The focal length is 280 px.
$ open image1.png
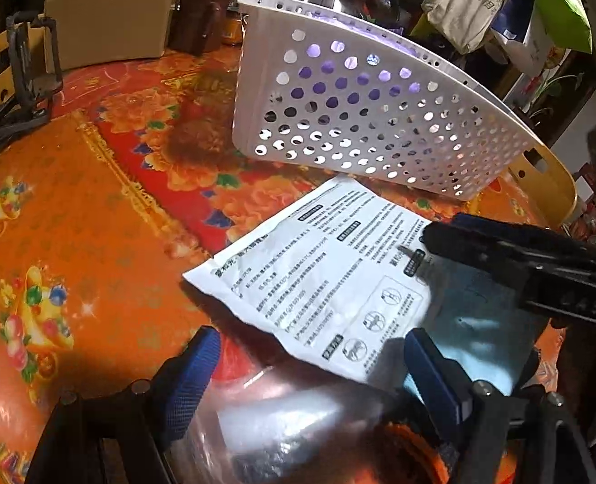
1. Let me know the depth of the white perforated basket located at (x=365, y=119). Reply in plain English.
Roughly 0.173m.
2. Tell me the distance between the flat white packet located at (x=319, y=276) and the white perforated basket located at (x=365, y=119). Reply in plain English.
The distance is about 0.112m.
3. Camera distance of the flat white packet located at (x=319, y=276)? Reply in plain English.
Estimated at 0.142m.
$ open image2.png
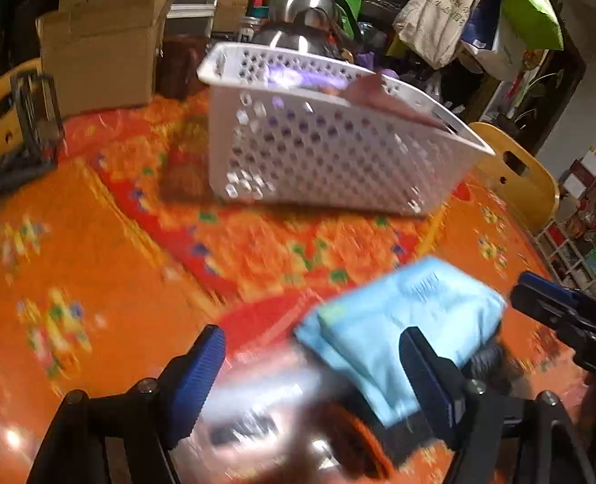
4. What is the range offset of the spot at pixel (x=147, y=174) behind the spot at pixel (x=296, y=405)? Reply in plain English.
Approximately 0.122m.
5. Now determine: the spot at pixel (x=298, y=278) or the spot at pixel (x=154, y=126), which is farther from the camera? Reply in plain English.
Farther: the spot at pixel (x=154, y=126)
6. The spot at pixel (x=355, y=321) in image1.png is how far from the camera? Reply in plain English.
Approximately 0.126m.
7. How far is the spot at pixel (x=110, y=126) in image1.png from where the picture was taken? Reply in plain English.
Estimated at 0.202m.
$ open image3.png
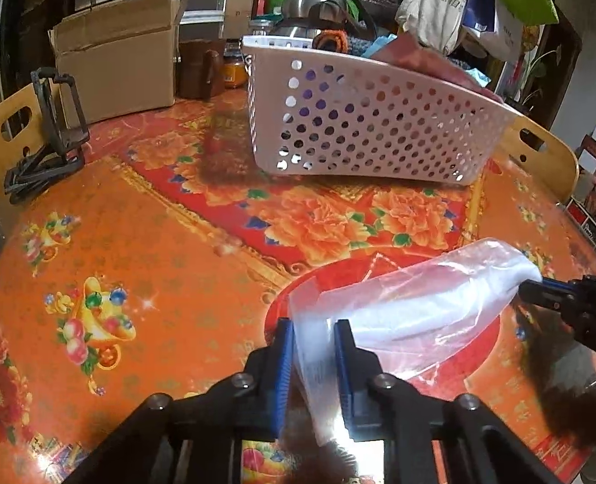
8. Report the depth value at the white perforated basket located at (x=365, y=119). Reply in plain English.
That's 0.208m.
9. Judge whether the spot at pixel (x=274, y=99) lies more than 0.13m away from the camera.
Yes.
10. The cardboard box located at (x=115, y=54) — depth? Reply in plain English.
Approximately 0.283m.
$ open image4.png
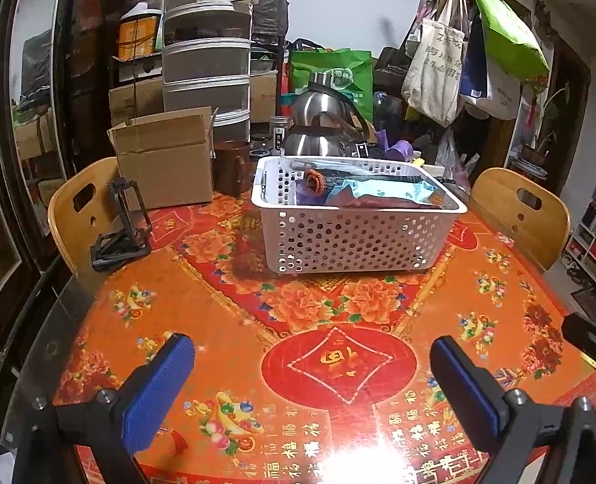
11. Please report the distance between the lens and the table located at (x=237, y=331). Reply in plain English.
It's about 0.323m away.
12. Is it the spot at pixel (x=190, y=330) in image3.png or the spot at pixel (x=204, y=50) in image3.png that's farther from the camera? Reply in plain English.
Probably the spot at pixel (x=204, y=50) in image3.png.
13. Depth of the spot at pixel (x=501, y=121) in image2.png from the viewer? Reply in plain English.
Depth: 1.626m.
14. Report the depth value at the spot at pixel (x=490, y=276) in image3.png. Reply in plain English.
I'd estimate 0.172m.
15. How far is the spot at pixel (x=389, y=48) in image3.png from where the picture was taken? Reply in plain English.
It's 0.163m away.
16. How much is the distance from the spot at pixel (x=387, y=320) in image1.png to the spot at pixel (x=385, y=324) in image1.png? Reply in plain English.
They're about 0.003m apart.
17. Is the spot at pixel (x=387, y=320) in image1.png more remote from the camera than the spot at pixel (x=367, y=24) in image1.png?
No.
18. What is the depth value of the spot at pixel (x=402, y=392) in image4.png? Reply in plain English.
Looks like 0.255m.
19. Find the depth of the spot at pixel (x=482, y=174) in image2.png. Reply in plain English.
It's 0.552m away.
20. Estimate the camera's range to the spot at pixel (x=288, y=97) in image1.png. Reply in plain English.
Its depth is about 0.158m.
